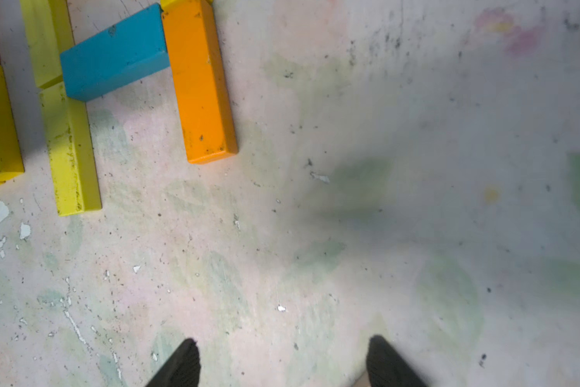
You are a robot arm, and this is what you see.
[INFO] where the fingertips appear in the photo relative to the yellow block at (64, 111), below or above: below
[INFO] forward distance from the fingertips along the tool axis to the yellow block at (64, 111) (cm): 14
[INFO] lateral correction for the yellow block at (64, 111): left
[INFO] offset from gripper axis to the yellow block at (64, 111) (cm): 16 to the left, 6 up
